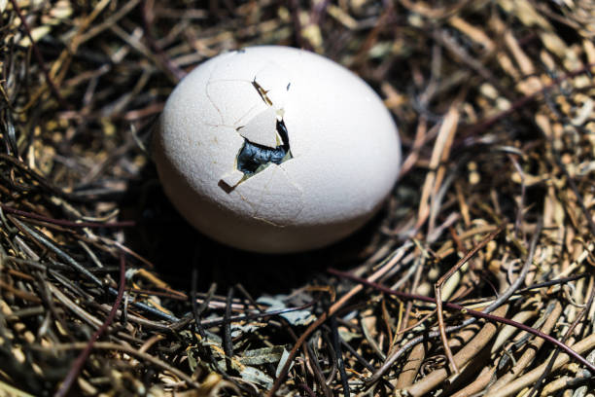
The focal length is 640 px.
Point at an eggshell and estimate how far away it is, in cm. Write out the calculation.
Pixel: (255, 126)
Opposite edges: (156, 137), (399, 162)
Apparent size = √((399 - 156)² + (162 - 137)²) = 244 px
Actual size ≈ 5.5 cm
Distance from the camera = focal length × actual size / apparent size = 640 × 5.5 / 244 = 14.4 cm
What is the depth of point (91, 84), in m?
0.185
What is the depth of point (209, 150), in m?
0.140
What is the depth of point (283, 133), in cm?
14.0
